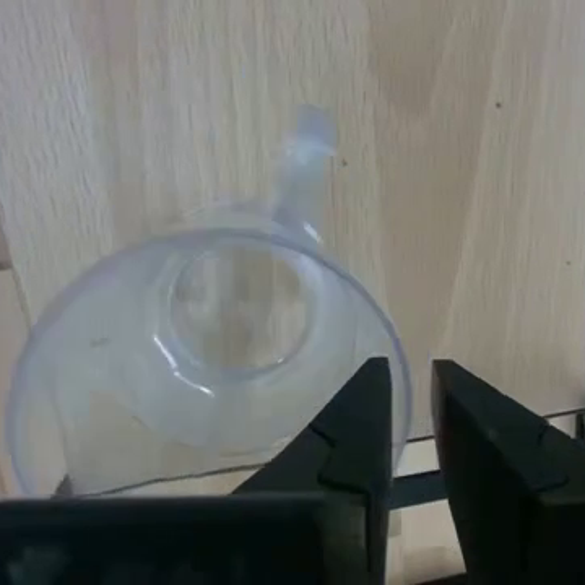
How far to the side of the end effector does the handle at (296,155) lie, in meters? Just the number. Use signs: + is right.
-0.035
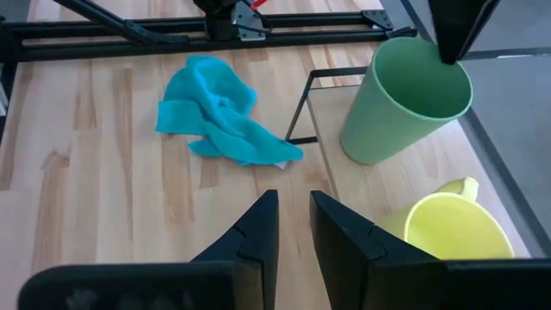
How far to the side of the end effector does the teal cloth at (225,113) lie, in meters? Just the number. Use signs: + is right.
-0.091
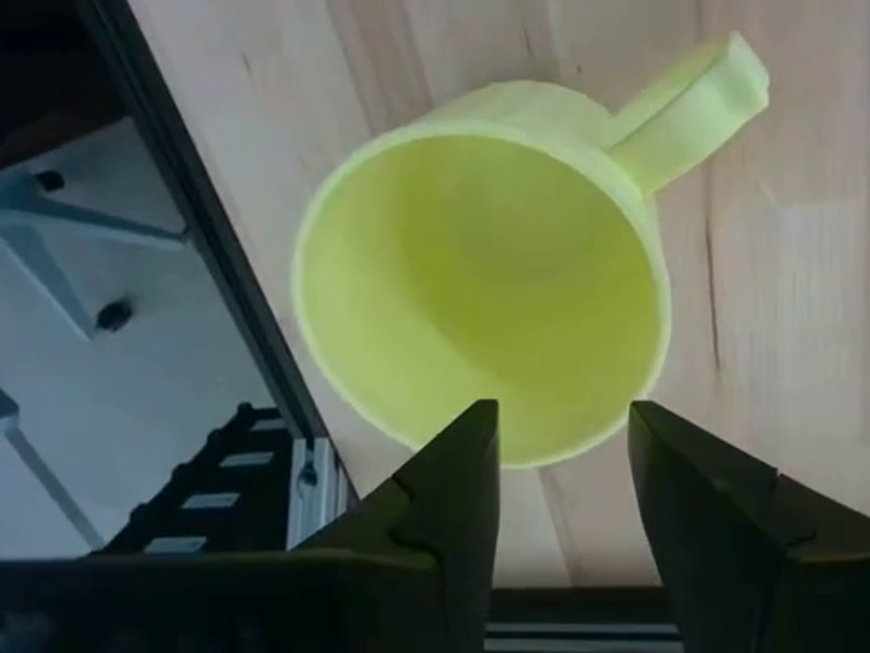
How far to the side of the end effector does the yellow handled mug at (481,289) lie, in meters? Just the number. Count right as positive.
-0.025
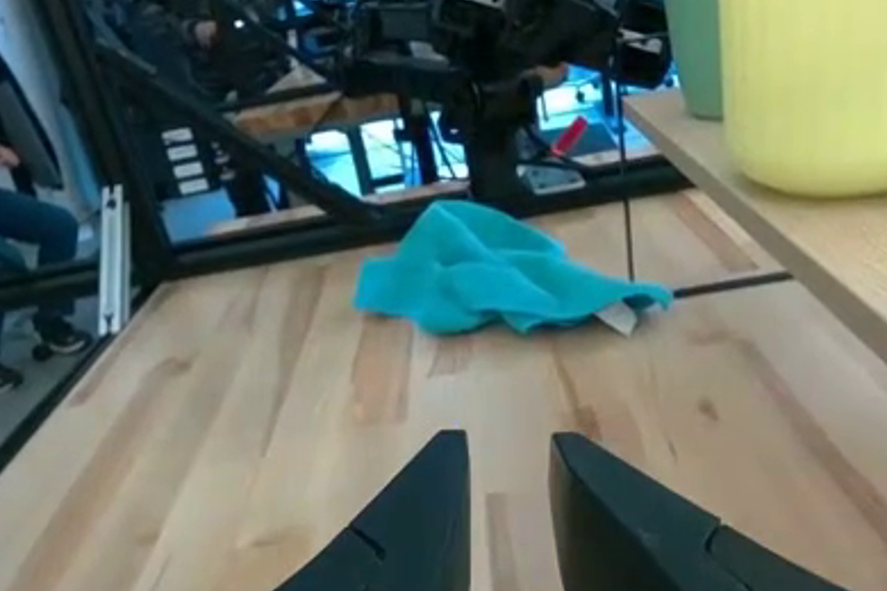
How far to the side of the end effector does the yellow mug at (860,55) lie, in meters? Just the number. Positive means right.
0.115
